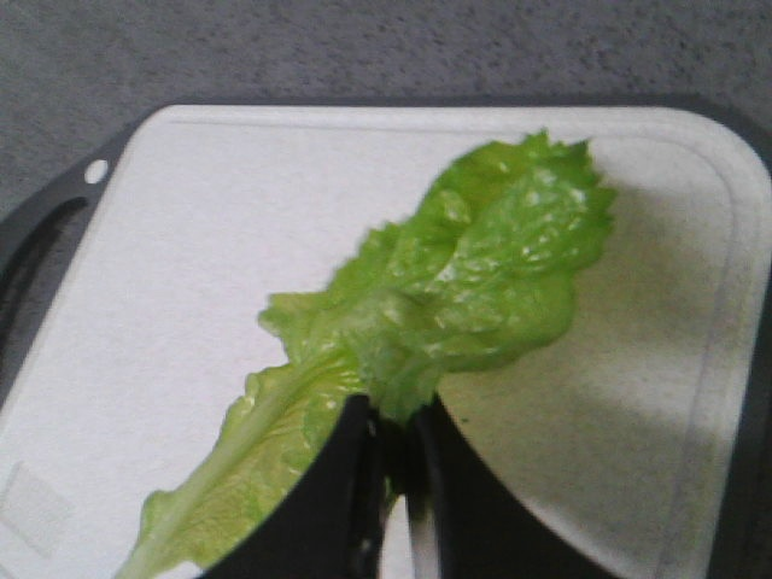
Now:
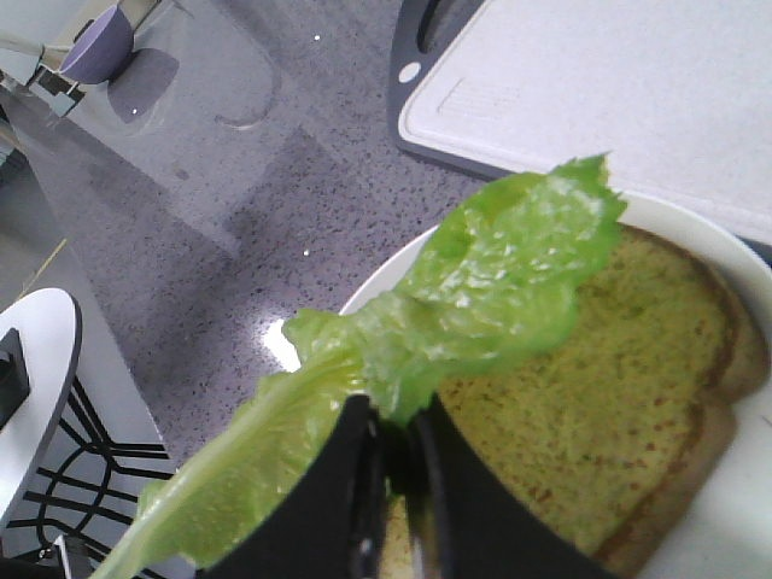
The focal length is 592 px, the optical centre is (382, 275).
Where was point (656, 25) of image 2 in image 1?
[171, 445]
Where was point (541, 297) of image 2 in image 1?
moved
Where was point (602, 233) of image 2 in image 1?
moved
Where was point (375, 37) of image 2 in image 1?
out of view
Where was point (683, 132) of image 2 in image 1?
out of view
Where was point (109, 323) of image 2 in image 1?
out of view
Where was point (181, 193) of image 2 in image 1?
out of view
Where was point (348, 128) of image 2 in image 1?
out of view
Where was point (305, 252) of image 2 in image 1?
out of view
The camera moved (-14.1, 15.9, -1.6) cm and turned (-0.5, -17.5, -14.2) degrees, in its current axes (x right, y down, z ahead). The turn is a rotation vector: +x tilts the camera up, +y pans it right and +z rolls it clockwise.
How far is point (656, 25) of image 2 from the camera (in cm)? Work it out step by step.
Match in image 1: (171, 445)
Lens distortion: small
With the camera's turn undone = (171, 445) rotated by (0.5, 17.5, 14.2) degrees = (327, 397)
Parallax in y = 397 - 25 = 372 px
Pixels from centre = 397 - 275 = 122 px
Depth = (focal length × move down - pixels from centre × move ahead) / parallax = (592 × 15.9 - 122 × (-1.6)) / 372 = (9412.8 - (-195.2)) / 372 = 9608 / 372 = 25.8 cm
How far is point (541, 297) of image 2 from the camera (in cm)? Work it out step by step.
Match in image 1: it moved, so can't triangulate
Depth ≈ 11.8 cm
